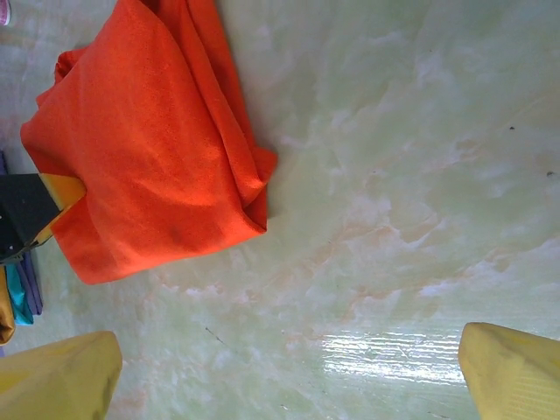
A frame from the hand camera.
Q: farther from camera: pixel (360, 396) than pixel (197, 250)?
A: no
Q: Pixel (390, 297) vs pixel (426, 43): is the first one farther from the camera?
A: yes
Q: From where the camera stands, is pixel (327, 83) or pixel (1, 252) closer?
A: pixel (327, 83)
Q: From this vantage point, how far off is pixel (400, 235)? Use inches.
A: approximately 6.6 in
